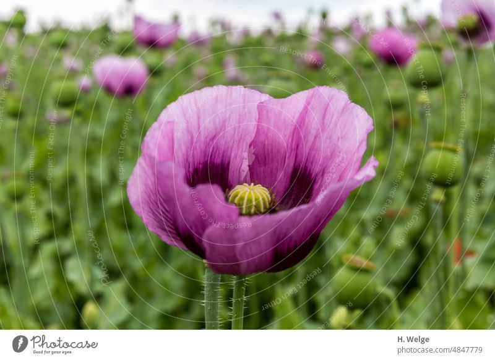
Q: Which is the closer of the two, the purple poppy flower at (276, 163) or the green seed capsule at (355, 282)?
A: the purple poppy flower
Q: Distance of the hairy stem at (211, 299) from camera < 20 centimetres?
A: nope
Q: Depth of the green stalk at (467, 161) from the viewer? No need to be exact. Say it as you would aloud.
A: sixty-two centimetres
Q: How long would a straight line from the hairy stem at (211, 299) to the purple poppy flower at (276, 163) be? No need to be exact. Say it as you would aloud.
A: seven centimetres
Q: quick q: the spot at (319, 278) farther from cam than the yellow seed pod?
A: yep
